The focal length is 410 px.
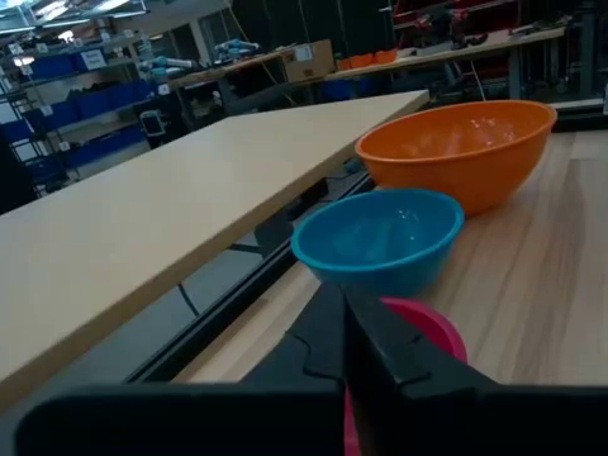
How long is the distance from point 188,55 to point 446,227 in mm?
5002

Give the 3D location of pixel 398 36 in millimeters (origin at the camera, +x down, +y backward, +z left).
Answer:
(-1604, -3406, -790)

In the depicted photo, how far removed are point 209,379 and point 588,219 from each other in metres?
0.39

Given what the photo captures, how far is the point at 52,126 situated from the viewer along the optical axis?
387.0cm

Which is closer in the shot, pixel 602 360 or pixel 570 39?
pixel 602 360

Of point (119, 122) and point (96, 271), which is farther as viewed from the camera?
point (119, 122)

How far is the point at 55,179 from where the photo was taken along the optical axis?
12.957 feet

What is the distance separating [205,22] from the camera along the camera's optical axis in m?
4.66

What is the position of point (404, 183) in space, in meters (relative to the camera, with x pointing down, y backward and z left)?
(-0.046, -0.420, -0.104)

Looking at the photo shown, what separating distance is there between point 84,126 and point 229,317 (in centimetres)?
439.8

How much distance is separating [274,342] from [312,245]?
9.5cm

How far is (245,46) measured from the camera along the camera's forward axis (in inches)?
142.16

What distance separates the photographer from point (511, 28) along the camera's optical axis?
284.5cm

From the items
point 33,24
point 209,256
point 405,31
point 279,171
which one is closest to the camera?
point 209,256

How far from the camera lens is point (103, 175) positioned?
3.464 ft

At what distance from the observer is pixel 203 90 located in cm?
355.8

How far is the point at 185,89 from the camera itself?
3456 millimetres

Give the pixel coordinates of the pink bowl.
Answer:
[435,327]
